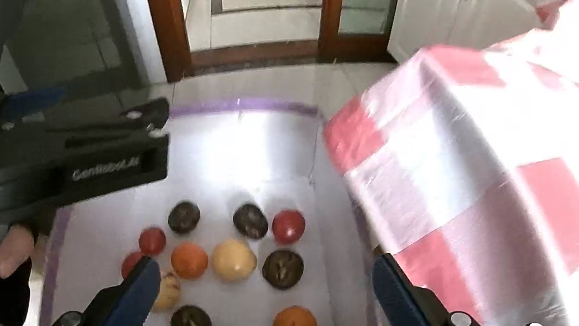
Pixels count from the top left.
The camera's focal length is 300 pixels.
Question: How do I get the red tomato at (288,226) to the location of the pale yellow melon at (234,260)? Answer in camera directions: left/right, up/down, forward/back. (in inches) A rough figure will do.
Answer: left 2, down 1, back 1

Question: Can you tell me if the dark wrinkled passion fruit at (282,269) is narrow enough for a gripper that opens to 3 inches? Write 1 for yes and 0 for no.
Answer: 1

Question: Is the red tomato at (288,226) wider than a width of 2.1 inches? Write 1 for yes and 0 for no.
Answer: 0

